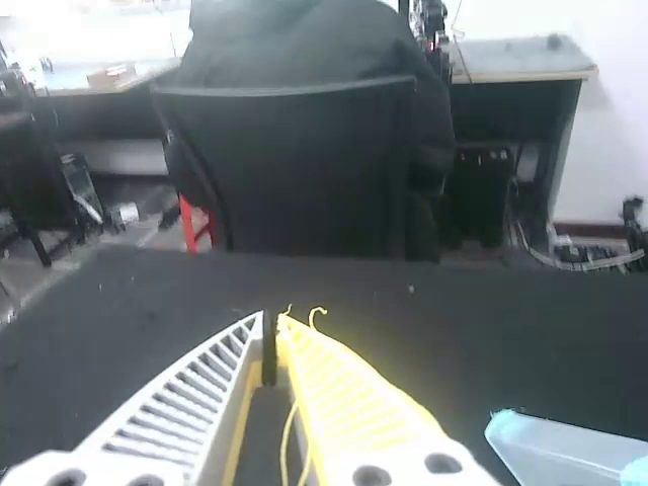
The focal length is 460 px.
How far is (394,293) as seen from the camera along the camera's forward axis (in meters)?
0.60

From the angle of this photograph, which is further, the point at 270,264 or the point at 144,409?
the point at 270,264

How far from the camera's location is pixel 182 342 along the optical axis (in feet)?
2.02

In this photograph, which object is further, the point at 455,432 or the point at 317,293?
the point at 317,293

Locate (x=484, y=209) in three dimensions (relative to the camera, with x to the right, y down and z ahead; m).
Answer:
(0.595, -0.109, 1.697)

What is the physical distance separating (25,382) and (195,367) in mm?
660

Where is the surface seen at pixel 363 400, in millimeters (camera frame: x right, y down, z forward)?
(8, 34, 95)

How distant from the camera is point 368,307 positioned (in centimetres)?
58.7

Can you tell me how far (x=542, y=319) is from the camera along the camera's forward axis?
19.66 inches

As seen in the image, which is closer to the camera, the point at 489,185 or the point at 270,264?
the point at 270,264

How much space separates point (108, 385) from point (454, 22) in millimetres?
1558

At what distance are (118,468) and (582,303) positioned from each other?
21.21 inches

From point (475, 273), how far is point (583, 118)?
4.245ft

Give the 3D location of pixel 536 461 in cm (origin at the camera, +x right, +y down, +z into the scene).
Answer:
(16.6, 17.4, 35.8)

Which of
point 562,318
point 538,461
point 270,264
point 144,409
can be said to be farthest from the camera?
point 270,264

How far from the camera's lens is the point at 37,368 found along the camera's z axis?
0.65m

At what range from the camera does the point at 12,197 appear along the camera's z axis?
1913 mm

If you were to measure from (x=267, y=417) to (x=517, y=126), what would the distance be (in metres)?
1.49

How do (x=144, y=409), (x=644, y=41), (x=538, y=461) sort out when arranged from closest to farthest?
(x=144, y=409) < (x=538, y=461) < (x=644, y=41)

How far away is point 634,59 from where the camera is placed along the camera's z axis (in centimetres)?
146.0

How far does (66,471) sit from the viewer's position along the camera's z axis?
0.229 ft

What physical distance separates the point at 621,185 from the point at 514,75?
1.960 ft

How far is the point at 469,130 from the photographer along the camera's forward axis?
1.64 metres
